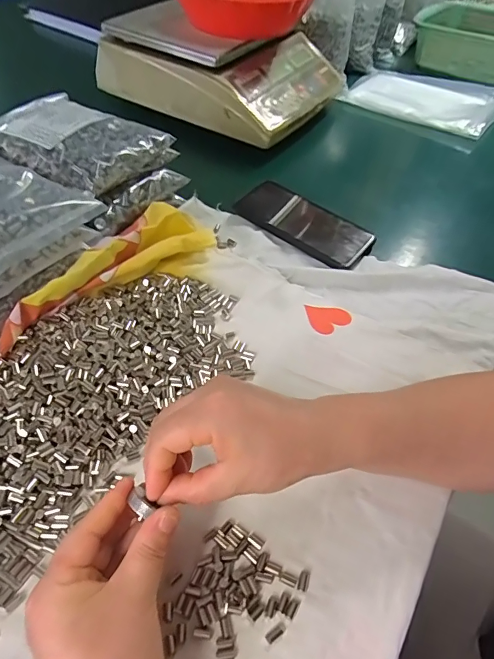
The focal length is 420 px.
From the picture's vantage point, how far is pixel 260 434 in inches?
9.11

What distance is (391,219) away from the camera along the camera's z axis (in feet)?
1.911

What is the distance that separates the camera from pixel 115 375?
344mm

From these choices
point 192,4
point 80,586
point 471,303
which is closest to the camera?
point 80,586

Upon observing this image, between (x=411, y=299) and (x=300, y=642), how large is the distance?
340mm

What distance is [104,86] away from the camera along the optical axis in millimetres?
706

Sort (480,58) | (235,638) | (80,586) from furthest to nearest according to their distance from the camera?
(480,58), (235,638), (80,586)

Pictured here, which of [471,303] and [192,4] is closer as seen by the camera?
[471,303]

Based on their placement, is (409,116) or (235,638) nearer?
(235,638)

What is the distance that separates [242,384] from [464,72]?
904mm

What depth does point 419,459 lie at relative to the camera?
0.264 metres

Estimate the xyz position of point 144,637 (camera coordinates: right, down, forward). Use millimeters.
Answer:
(-49, 149, 188)

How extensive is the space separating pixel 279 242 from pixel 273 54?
35.4 cm

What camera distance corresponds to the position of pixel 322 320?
1.409 ft

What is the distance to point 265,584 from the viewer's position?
26.1cm

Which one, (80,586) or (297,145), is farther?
(297,145)

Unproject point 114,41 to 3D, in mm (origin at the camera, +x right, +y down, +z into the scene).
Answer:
(-196, -419, 652)

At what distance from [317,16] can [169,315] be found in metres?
0.649

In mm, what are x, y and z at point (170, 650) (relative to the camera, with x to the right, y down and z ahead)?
(-45, 190, 231)

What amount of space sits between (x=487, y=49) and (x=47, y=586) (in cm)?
106.6

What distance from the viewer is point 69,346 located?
1.180 feet

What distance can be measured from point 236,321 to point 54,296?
169 mm

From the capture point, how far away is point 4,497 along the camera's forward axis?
0.275m
